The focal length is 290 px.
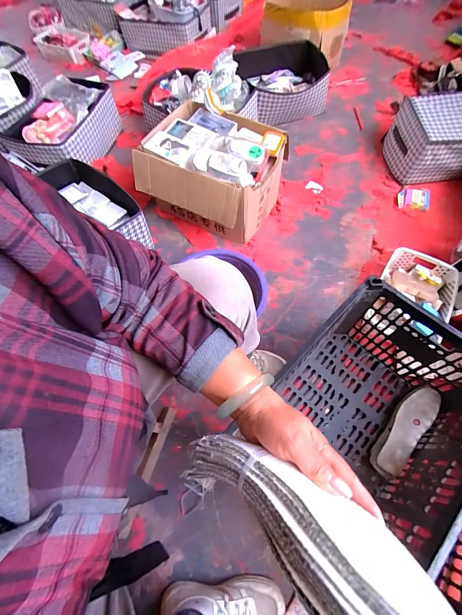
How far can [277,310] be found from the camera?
0.919 m

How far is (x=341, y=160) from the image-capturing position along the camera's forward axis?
125.0 centimetres

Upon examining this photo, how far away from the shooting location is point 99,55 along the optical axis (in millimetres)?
1880

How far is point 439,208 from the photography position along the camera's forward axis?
107.7cm

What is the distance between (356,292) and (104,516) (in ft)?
1.859

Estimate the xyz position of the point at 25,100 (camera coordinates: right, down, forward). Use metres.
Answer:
(-0.954, -0.964, 1.343)

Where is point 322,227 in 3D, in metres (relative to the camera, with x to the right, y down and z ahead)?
(0.335, -0.294, 1.060)

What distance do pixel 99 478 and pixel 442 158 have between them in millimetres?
1379

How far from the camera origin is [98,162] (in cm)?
131.3

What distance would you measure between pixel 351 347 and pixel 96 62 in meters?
2.356

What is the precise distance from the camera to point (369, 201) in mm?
1118

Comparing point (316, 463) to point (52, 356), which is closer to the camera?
point (52, 356)

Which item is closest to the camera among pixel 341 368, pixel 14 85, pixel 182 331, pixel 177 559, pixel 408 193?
pixel 182 331

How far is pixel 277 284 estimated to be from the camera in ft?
3.145

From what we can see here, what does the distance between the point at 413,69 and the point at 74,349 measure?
204.6cm

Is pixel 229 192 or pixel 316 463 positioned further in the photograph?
pixel 229 192

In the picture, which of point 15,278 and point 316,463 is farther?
point 316,463

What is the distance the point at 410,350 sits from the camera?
2.272 feet

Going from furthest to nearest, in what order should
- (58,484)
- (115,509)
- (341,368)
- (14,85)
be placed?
(14,85)
(341,368)
(115,509)
(58,484)

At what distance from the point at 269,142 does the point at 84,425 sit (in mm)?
895

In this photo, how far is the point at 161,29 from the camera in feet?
6.219

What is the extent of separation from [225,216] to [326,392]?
0.578m

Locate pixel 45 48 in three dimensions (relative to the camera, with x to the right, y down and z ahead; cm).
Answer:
(-125.4, -174.8, 194.7)
